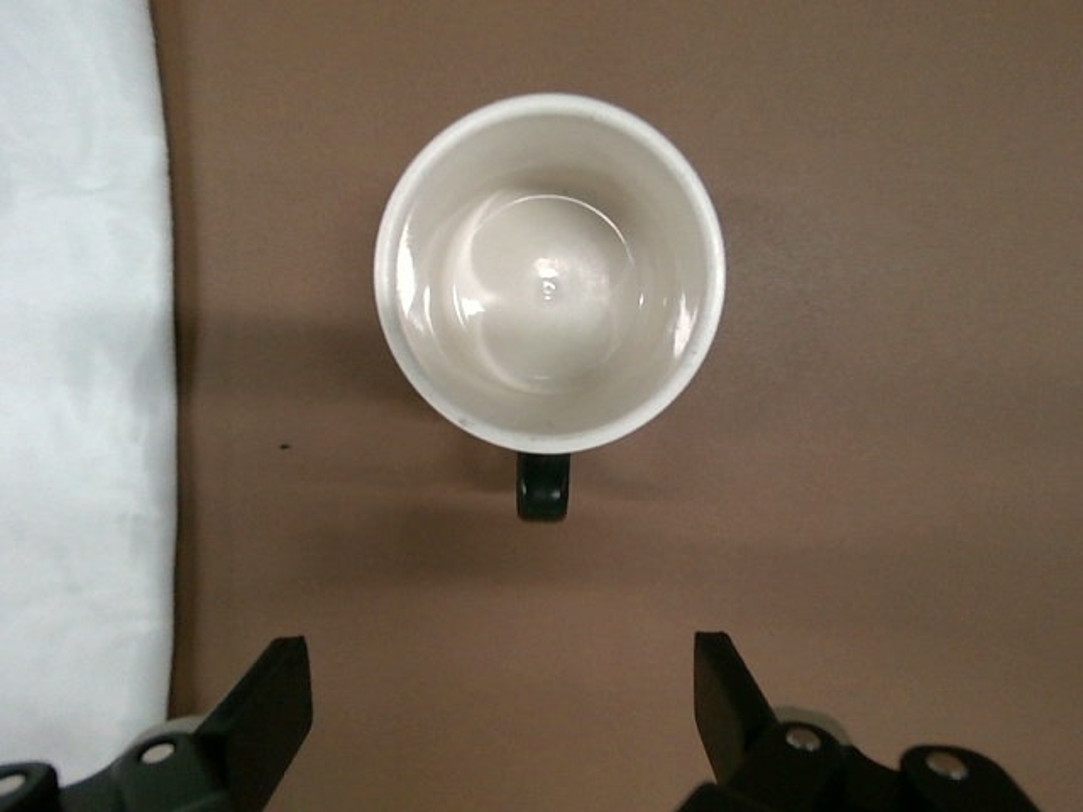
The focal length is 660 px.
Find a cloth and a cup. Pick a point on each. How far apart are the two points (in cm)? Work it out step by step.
Cloth: at (88, 379), depth: about 26.4 cm
Cup: at (550, 261), depth: about 24.7 cm
Offset across the image: about 19.3 cm
Depth offset = 26.4 - 24.7 = 1.7 cm
Straight-line distance = sqrt(offset across the image^2 + depth offset^2) = sqrt(19.3^2 + 1.7^2) = 19.4 cm
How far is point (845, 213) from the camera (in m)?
0.26
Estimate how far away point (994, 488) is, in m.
0.27
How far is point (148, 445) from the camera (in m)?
0.27
